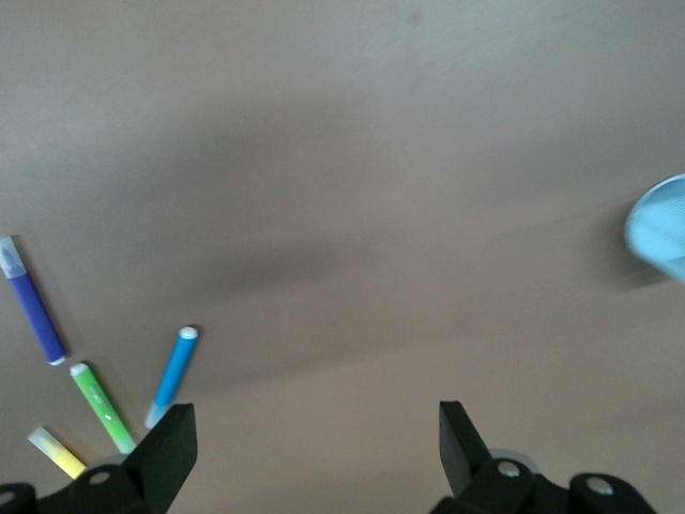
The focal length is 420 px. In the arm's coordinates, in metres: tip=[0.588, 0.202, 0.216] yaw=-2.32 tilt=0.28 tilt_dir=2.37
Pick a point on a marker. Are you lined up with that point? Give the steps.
Marker: at (13, 267)
Going straight down, the gripper lands at: (331, 228)
Offset right in the image ≈ -0.288 m
Offset up in the image ≈ -0.029 m
Image right, in the arm's axes = (cos(yaw), sin(yaw)) = (cos(-2.32), sin(-2.32)) = (-0.681, -0.732)
Image up, in the arm's axes = (-sin(yaw), cos(yaw)) = (0.732, -0.681)
Move = offset right × image right + offset up × image up = -0.288 × (-0.681, -0.732) + (-0.029) × (0.732, -0.681) = (0.175, 0.231) m
Target = tip + move = (0.588, 0.202) + (0.175, 0.231) = (0.763, 0.433) m
Length of the move = √(0.175² + 0.231²) = 0.290 m
Lined up (within 0.02 m)? 0.290 ≥ 0.02, so no
